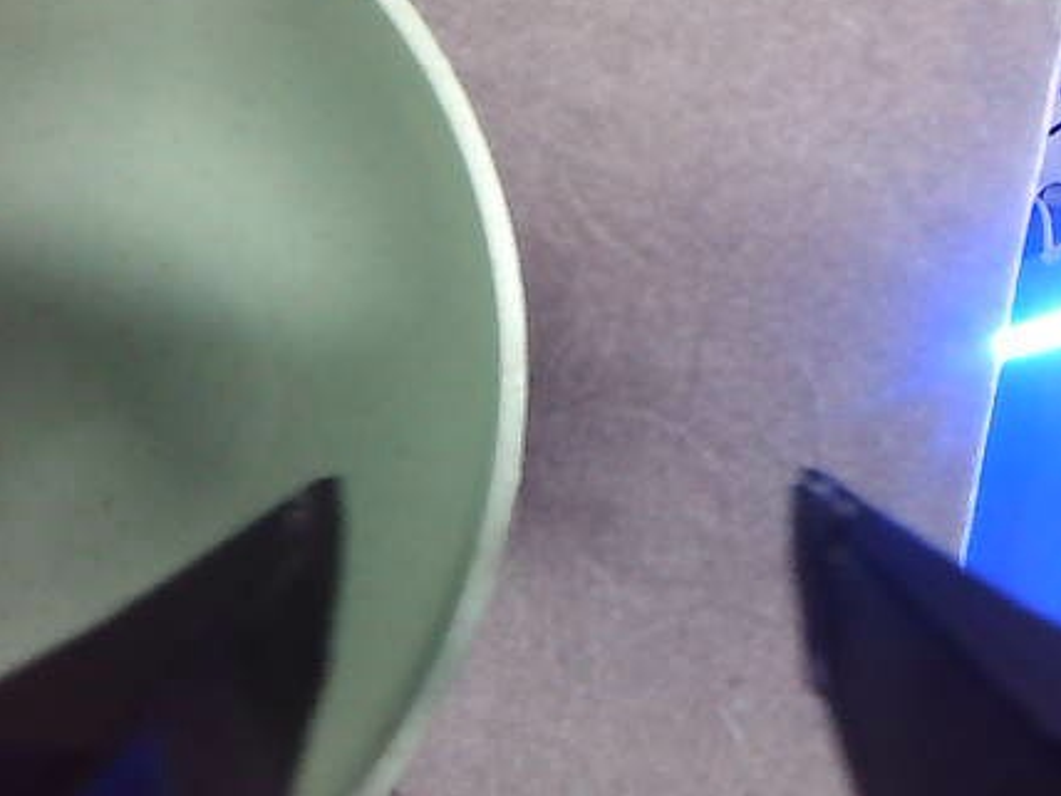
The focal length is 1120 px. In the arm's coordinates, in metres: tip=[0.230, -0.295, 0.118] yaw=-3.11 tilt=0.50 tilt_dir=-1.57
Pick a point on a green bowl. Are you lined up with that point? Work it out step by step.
Green bowl: at (83, 256)
Going straight down, the gripper lands at: (562, 481)
Error right in the picture ≈ -0.094 m
Error up in the picture ≈ 0.045 m
Picture right, in the arm's axes = (cos(yaw), sin(yaw)) = (cos(-3.11), sin(-3.11)) = (-1.000, -0.032)
Picture up, in the arm's axes = (-sin(yaw), cos(yaw)) = (0.032, -1.000)
Move = error right · picture right + error up · picture up = -0.094 · (-1.000, -0.032) + 0.045 · (0.032, -1.000) = (0.095, -0.042) m
Target = tip + move = (0.230, -0.295) + (0.095, -0.042) = (0.325, -0.337) m
Length of the move = √(0.095² + (-0.042)²) = 0.104 m
Lined up (within 0.02 m)? 0.104 ≥ 0.02, so no
